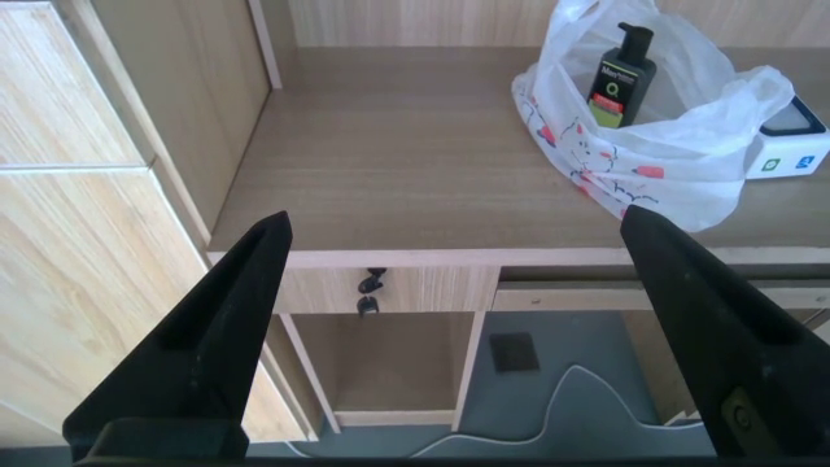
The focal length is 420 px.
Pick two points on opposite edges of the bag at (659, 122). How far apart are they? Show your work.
Physical size ≈ 26.3 cm
Endpoints: (539, 55), (746, 170)
Size in the image = √((746 − 539)² + (170 − 55)²) = 237 px
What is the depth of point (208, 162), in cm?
44.9
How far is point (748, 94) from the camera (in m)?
0.36
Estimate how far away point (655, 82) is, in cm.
57.6
